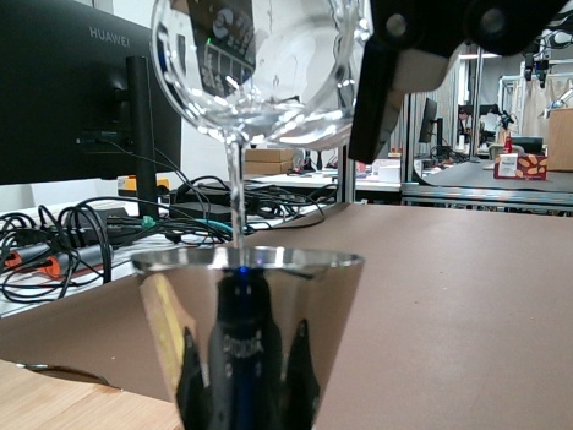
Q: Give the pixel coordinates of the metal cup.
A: column 249, row 305
